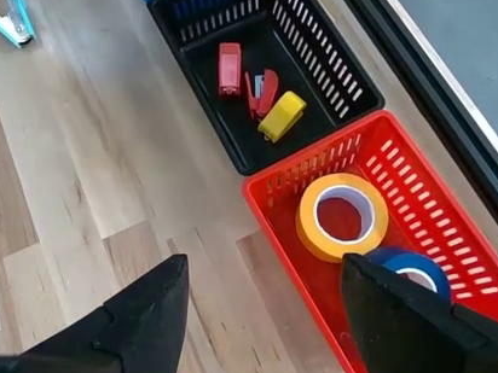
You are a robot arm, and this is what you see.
Seen from the wrist camera, if the gripper carried a box over to the yellow tape near (341, 216), which way would the gripper move, left or right?
right
Suppose two copies of the red basket near (468, 245) slid sideways at the same speed in opposite directions. Which way, left or right, is the one that exits the photo last going?
left
To place a caption next to the yellow tape near (341, 216) inside the gap between the yellow tape near (341, 216) and the gripper, should it sit to the right or left of the yellow tape near (341, 216)?
left
